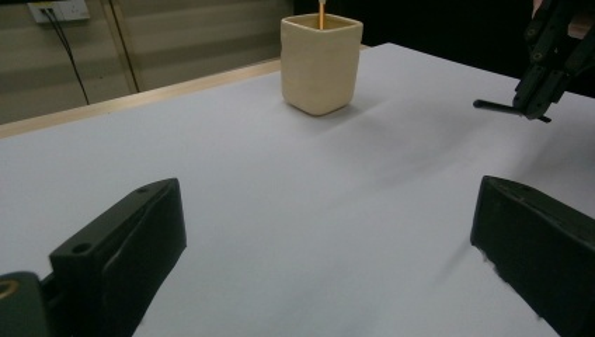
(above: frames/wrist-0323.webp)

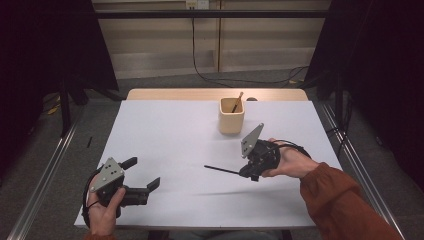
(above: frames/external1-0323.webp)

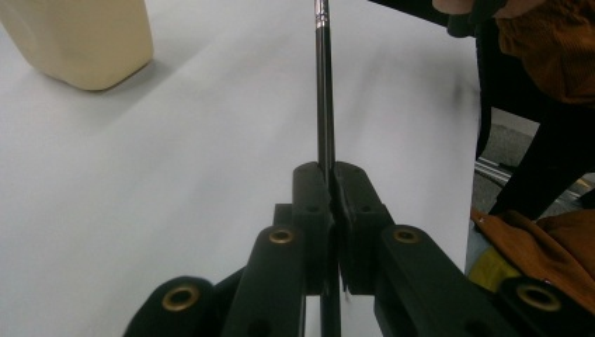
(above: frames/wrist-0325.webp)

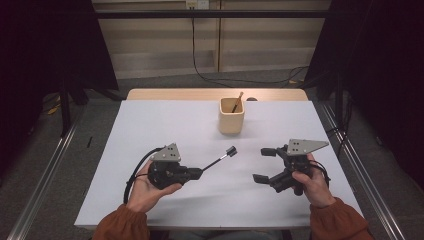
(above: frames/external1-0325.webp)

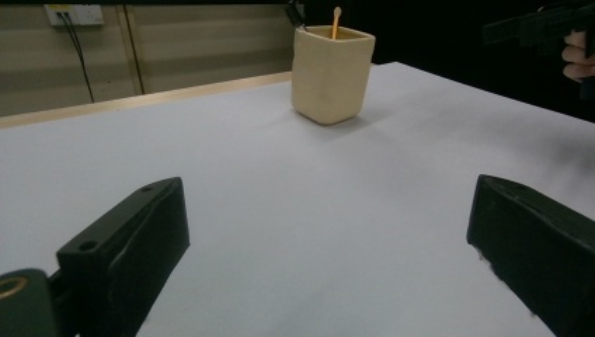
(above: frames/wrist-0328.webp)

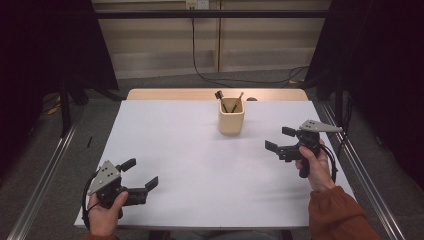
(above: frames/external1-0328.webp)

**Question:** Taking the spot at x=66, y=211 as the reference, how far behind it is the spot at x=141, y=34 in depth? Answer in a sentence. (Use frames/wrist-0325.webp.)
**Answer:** Along the optical axis, the spot at x=141, y=34 is offset behind the spot at x=66, y=211 by 7.3 centimeters.

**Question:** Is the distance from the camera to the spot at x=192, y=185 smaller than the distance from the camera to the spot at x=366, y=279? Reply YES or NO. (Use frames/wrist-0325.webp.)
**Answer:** NO

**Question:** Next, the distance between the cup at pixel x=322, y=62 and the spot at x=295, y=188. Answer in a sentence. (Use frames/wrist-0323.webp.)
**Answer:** The segment joining the cup at pixel x=322, y=62 and the spot at x=295, y=188 has a length of 16.2 centimeters.

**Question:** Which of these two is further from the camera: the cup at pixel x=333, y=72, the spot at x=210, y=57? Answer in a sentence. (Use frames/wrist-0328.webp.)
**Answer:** Of the cup at pixel x=333, y=72 and the spot at x=210, y=57, the one with the larger depth is the spot at x=210, y=57.

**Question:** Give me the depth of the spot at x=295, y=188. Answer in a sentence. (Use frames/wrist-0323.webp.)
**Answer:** From the lens, the spot at x=295, y=188 is about 29.2 centimeters away.

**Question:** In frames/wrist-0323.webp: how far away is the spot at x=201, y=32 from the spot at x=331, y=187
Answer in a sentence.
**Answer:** The spot at x=331, y=187 and the spot at x=201, y=32 sit about 148.0 centimeters from each other.

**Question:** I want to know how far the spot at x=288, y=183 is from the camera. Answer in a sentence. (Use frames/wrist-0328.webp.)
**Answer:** The depth of the spot at x=288, y=183 is 29.9 centimeters.

